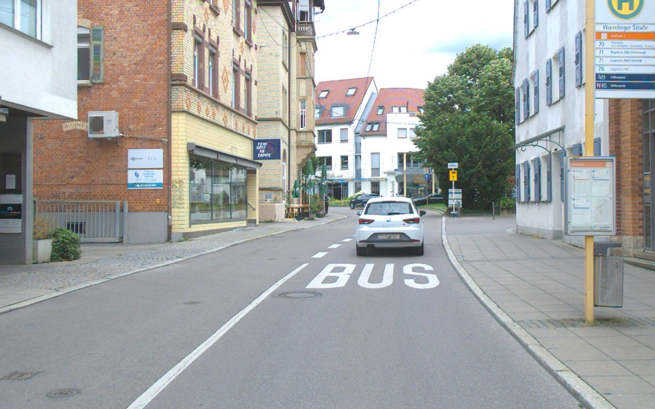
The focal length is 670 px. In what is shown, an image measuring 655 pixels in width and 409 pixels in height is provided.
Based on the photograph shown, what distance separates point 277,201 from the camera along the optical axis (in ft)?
125

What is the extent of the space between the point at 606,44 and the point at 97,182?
18.4 meters

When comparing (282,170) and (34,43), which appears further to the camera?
(282,170)

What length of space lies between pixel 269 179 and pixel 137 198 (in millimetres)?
16047

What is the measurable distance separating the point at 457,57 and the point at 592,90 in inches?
2111

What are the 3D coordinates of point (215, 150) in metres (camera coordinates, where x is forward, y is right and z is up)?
(24.89, -4.14, 1.89)

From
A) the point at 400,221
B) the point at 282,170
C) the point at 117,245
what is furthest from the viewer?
the point at 282,170

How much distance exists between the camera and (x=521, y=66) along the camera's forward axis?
947 inches

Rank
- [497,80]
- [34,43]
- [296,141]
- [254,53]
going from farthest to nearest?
[497,80]
[296,141]
[254,53]
[34,43]

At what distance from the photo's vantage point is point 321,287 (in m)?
11.3

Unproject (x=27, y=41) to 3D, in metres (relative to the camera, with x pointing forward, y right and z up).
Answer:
(13.25, -5.87, 3.04)

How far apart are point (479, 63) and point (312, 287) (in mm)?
50977

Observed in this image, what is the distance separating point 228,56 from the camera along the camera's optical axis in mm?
27291

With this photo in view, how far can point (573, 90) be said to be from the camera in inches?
680

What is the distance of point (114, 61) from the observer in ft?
73.5

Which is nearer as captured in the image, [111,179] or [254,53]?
[111,179]

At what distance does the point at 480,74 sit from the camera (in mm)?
54284

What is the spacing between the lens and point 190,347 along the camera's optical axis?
6.87 metres

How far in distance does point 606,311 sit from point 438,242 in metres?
13.3

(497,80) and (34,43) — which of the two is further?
(497,80)

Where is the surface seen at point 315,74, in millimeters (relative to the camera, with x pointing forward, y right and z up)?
(46470, -833, 8644)

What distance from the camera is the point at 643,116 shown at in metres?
13.8

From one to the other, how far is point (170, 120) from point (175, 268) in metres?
8.13
